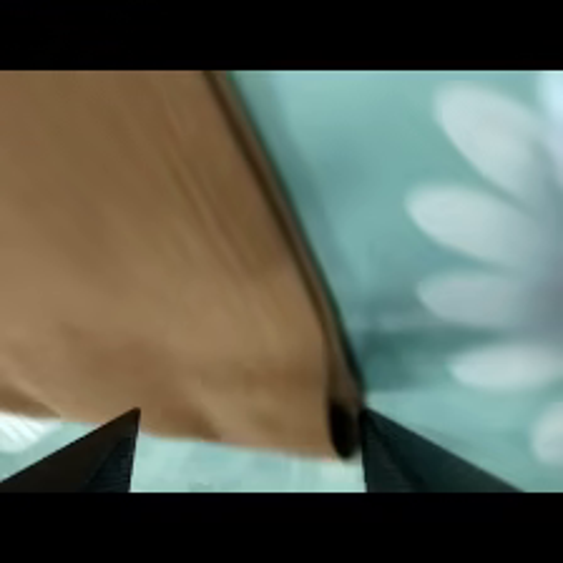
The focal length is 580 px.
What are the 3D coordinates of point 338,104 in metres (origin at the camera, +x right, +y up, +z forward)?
(0.021, 0.047, 0.130)

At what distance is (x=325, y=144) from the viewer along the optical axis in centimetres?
13.7

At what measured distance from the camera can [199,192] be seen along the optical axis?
157 mm

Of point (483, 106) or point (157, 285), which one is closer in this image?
point (483, 106)

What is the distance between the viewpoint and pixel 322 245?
0.516ft

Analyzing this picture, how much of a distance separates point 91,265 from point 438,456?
129 mm

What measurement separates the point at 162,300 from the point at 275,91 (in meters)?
0.09

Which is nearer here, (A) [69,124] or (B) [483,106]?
(B) [483,106]

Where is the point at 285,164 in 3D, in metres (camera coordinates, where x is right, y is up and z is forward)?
(0.010, 0.038, 0.146)

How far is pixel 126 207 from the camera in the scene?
0.17 meters

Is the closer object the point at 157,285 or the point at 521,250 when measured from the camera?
the point at 521,250

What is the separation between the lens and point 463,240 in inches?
5.42

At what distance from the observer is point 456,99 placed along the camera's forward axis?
0.12m

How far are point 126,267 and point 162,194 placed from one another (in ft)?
0.13

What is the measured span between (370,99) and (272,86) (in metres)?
0.02

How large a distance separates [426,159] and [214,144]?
0.05 m

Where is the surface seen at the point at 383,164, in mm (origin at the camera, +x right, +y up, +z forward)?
(32, 35, 134)

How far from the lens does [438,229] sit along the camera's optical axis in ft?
0.46

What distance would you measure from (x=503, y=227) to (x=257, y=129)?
6.3cm

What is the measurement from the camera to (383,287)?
0.16m

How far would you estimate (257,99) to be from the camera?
0.451ft
